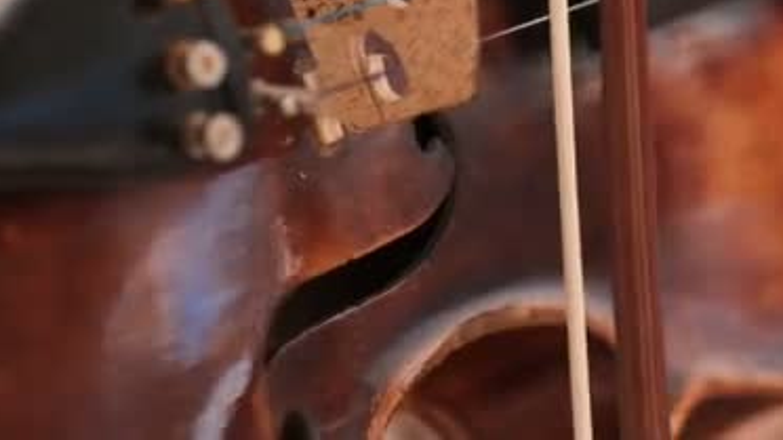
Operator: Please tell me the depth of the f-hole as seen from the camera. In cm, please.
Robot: From the viewpoint of this photo, the f-hole is 29.5 centimeters away.
